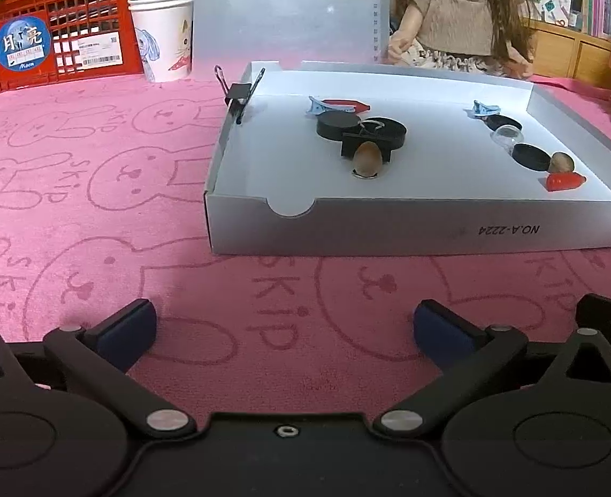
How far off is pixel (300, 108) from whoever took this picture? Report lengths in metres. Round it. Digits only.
0.32

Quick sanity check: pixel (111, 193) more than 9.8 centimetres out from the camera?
yes

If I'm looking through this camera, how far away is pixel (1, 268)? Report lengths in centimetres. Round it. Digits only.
17

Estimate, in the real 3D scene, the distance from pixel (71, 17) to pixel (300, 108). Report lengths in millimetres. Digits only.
345

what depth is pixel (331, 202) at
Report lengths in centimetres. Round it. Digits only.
17

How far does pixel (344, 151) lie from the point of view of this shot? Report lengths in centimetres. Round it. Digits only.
26

